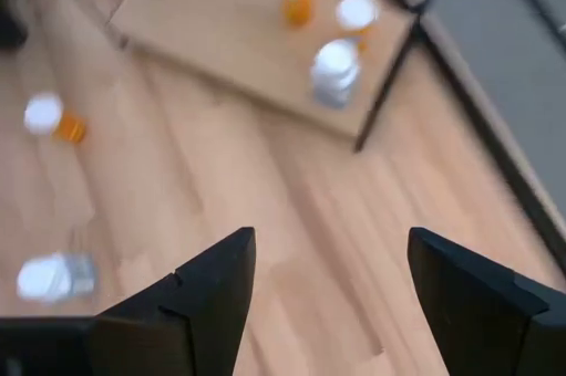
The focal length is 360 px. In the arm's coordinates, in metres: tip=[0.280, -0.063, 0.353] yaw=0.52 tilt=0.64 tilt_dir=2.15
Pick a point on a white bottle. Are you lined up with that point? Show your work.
White bottle: at (335, 68)
Going straight down, the gripper lands at: (322, 271)
Error right in the image ≈ 0.015 m
Error up in the image ≈ 0.211 m
Image right, in the arm's axes = (cos(yaw), sin(yaw)) = (cos(0.52), sin(0.52)) = (0.868, 0.497)
Image up, in the arm's axes = (-sin(yaw), cos(yaw)) = (-0.497, 0.868)
Move = error right * image right + error up * image up = 0.015 * (0.868, 0.497) + 0.211 * (-0.497, 0.868) = (-0.092, 0.191) m
New position = tip + move = (0.280, -0.063) + (-0.092, 0.191) = (0.188, 0.128) m
Distance to move = sqrt((-0.092)^2 + 0.191^2) = 0.212 m
Lined up (within 0.02 m)? 0.212 >= 0.02, so no
